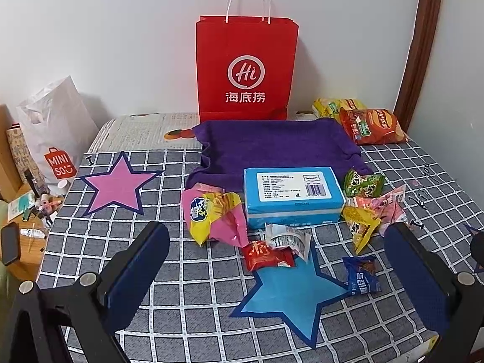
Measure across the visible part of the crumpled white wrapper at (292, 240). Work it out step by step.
Real span ~ 7.0 cm
Endpoints: (265, 231), (309, 247)
Span in the image = sqrt((309 - 265)**2 + (247 - 231)**2) = 47 px
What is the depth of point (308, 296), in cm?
30.4
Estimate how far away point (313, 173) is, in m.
0.44
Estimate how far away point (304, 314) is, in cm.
28.1
